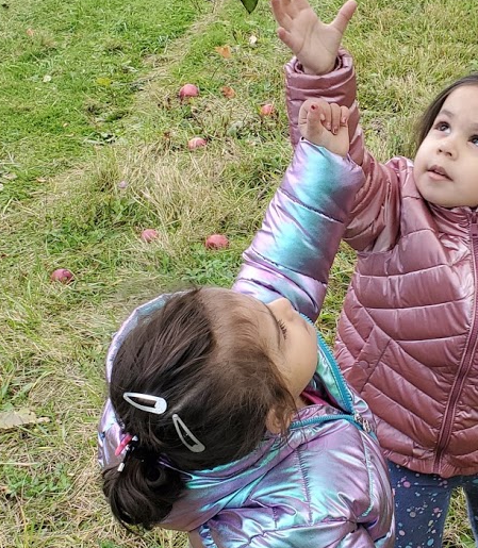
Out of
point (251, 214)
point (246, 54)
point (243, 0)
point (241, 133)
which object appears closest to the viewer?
point (243, 0)

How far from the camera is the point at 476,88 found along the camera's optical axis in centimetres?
166

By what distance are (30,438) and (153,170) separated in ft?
5.43

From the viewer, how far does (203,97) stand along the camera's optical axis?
5126mm

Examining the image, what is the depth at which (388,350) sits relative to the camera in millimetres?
1740

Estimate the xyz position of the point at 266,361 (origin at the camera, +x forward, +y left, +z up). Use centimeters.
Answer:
(121, -4, -12)

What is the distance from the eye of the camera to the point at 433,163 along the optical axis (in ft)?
5.38

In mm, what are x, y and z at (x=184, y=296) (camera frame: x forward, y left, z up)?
(1245, 72, -32)

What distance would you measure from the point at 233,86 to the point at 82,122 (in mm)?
860

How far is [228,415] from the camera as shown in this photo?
1161mm

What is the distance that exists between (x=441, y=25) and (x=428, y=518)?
14.0ft

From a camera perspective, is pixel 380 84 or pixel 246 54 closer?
pixel 380 84

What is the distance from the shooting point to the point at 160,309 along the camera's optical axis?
1273mm

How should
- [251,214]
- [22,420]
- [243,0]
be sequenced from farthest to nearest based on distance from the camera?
[251,214]
[22,420]
[243,0]

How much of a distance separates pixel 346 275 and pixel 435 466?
1.67 metres

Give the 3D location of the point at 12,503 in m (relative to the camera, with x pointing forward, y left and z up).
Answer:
(2.67, 0.66, -0.68)

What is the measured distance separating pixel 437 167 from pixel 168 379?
726 mm

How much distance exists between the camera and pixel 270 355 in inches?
48.7

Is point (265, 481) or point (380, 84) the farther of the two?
point (380, 84)

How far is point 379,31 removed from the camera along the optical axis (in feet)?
18.3

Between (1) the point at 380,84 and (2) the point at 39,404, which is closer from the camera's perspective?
(2) the point at 39,404

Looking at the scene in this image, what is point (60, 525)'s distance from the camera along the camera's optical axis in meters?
2.54

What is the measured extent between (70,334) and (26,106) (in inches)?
97.2
